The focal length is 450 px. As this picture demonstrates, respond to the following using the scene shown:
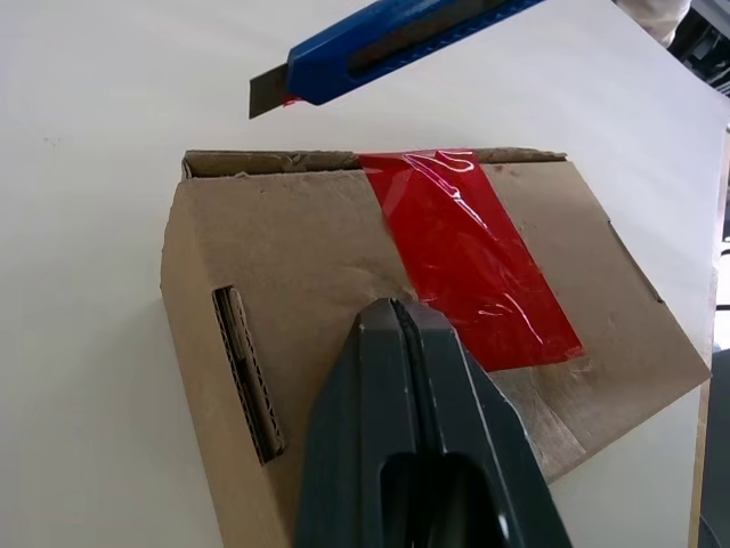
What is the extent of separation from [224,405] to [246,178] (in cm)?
5.2

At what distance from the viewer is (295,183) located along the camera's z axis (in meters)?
0.112

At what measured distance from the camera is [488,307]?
117 millimetres

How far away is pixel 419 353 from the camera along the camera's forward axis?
0.069 meters

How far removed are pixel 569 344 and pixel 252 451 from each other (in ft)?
0.292

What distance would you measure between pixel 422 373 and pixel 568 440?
6.2cm

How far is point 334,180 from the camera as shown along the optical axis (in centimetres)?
11.8

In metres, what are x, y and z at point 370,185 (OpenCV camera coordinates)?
(0.001, -0.024, 0.122)

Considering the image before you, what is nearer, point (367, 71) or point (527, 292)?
point (367, 71)

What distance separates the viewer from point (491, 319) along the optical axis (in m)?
0.115

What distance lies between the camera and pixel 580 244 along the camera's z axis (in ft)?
0.478

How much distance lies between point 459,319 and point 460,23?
64 mm

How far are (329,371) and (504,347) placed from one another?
0.159 feet

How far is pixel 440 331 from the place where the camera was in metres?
0.074

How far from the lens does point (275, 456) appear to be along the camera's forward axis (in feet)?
0.247

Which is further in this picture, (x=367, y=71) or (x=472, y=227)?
(x=472, y=227)

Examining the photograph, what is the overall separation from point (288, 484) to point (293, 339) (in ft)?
0.088

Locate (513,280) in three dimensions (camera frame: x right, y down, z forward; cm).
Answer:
(4.2, 0.1, 12.6)

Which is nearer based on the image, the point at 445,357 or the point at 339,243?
the point at 445,357

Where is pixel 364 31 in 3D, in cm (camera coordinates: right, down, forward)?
(0.0, -4.6, 8.5)

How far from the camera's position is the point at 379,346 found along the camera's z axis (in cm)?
7.1
